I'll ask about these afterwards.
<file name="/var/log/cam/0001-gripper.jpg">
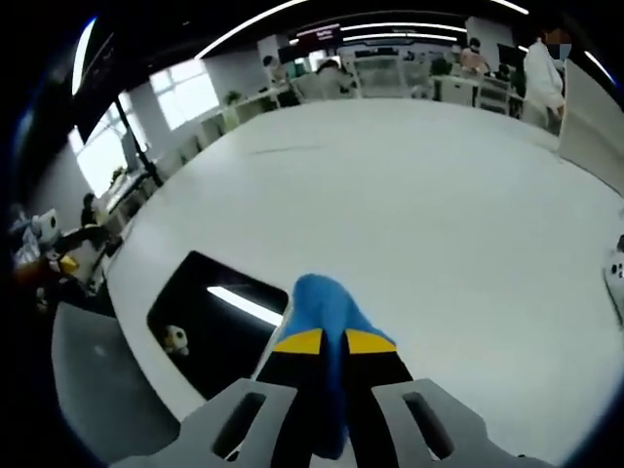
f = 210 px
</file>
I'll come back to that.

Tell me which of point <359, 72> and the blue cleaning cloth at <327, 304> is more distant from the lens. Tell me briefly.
Point <359, 72>.
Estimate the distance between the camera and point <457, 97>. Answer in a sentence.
That's 70.7 in.
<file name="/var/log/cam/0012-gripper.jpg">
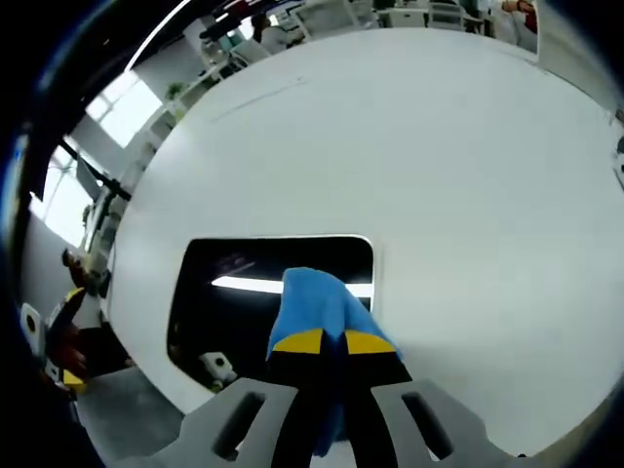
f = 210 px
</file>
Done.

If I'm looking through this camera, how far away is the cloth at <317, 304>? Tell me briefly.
Around 4.8 in.
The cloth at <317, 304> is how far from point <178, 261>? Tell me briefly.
Around 8.8 in.
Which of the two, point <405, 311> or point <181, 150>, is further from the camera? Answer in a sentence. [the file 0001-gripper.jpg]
Point <181, 150> lies farther out.
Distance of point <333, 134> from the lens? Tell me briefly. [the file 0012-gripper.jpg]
Approximately 8.9 in.
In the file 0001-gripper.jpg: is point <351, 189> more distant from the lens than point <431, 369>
yes
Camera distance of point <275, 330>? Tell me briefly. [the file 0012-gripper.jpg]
Maybe 5.0 in.
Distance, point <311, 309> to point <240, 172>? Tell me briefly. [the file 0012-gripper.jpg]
Close to 8.6 in.
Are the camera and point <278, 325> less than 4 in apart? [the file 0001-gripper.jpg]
no
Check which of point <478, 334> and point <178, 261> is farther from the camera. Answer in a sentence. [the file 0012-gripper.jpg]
Point <178, 261> is further.
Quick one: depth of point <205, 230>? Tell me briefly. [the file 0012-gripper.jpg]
9.2 in or so.
